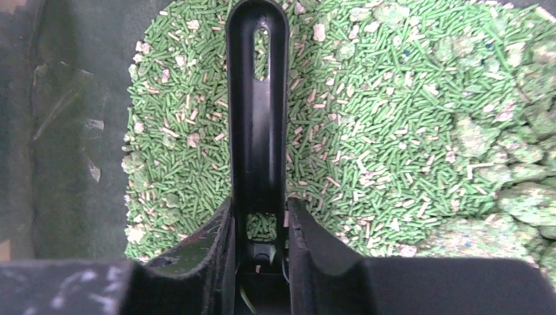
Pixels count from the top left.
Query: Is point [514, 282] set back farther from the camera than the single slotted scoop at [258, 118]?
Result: nope
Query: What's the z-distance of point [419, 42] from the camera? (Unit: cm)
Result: 13.8cm
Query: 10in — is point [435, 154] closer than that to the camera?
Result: yep
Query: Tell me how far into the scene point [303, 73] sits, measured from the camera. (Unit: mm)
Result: 141mm
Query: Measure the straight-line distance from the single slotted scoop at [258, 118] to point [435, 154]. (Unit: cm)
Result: 8.3cm
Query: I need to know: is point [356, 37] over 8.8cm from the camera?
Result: yep
